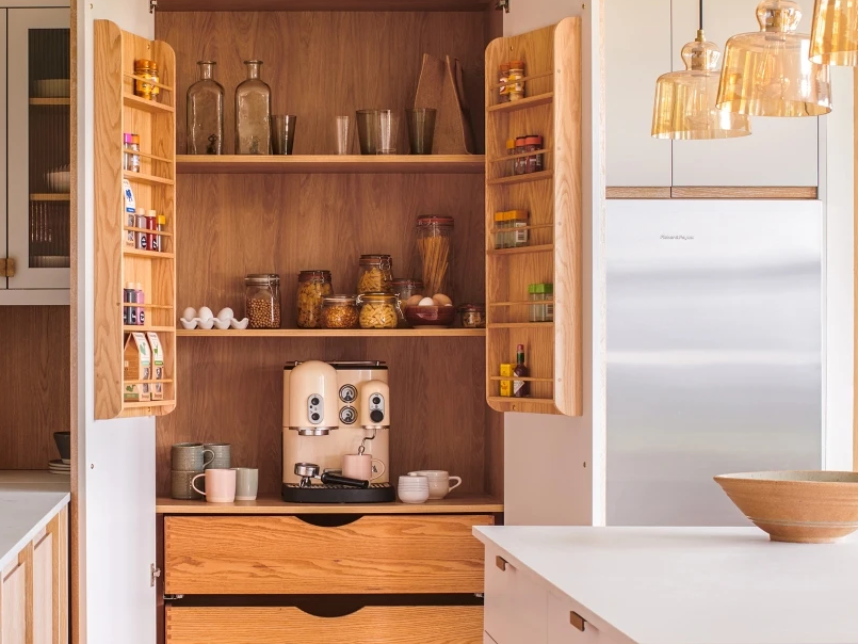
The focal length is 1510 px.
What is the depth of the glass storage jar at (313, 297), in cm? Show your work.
Endpoints: (314, 268), (314, 327)
Real span: about 17.0 cm
Apparent span = 327 - 268 = 59 px
Distance from the camera = focal length * real span / apparent span = 1510 * 17.0 / 59 = 435.1 cm
